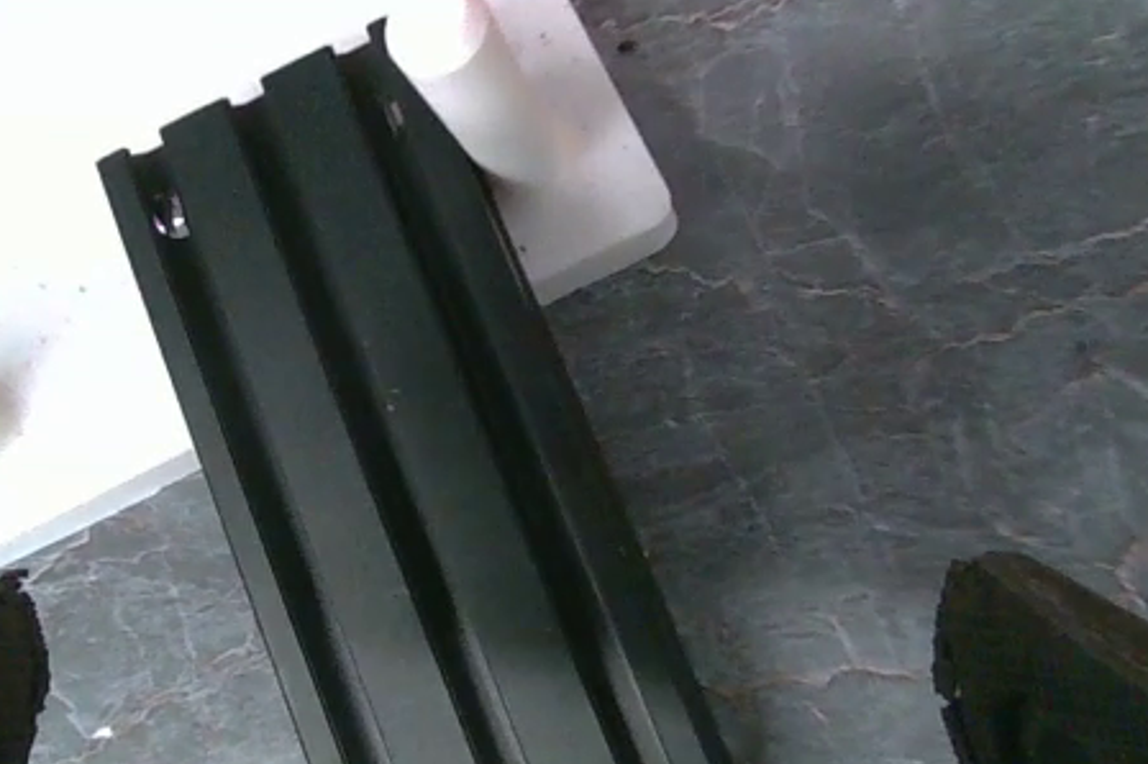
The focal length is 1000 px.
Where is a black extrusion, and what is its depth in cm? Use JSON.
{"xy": [500, 714], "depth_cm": 14.8}
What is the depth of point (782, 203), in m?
0.17
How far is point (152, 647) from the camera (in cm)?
18.9
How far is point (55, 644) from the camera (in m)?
0.20
